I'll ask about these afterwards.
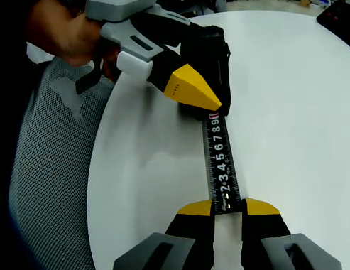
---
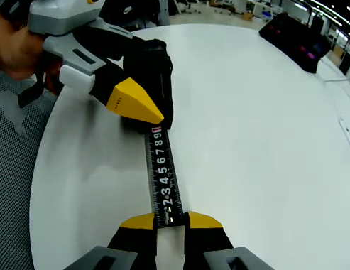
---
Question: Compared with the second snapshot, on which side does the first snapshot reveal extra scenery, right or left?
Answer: left

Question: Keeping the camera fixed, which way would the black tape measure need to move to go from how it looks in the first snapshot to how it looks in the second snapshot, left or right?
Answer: left

